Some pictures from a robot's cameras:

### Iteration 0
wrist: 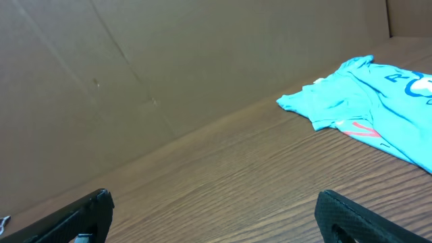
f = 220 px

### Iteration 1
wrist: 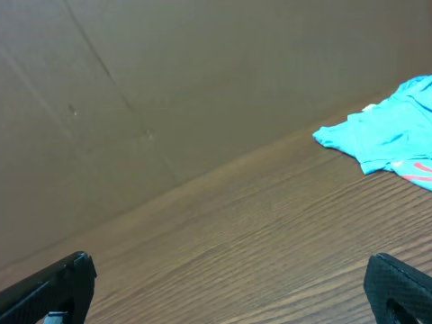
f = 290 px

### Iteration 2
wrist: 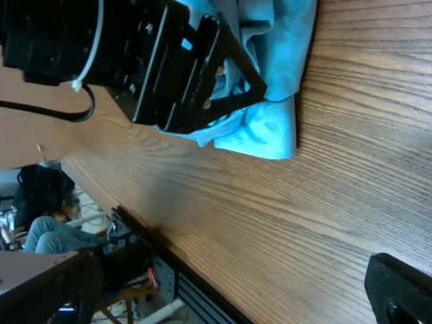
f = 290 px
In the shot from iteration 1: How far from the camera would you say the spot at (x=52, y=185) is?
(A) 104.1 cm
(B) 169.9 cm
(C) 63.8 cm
C


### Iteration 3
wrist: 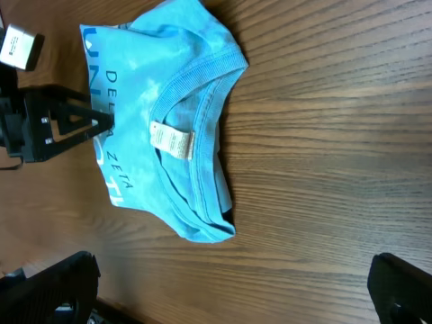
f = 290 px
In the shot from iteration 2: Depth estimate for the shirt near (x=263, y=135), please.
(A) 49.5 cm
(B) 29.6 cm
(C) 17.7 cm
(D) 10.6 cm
B

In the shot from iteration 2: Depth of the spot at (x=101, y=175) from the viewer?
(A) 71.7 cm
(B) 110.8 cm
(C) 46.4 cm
A

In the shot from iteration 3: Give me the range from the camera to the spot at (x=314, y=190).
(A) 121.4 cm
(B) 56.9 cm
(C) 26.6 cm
C

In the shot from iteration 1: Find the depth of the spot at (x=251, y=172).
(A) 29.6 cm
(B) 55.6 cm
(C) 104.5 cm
B

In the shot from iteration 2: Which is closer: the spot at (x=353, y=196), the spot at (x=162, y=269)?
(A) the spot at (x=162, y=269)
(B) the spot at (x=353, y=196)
B

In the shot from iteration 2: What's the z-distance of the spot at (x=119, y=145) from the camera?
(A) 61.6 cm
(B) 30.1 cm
A

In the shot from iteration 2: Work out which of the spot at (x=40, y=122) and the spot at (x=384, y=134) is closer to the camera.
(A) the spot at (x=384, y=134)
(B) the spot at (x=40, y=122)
A

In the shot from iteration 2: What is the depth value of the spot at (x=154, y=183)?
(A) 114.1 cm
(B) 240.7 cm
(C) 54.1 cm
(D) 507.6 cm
C

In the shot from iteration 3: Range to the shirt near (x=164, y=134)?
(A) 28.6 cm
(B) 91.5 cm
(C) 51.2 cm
A

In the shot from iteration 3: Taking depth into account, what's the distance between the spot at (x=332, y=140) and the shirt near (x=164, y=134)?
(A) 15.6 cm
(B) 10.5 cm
A

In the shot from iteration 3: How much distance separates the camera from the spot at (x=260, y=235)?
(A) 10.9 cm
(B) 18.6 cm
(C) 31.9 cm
C

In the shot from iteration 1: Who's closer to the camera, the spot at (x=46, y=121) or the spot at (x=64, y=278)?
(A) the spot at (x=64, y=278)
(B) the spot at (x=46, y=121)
A

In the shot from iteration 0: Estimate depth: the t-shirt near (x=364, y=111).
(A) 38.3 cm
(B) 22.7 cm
A

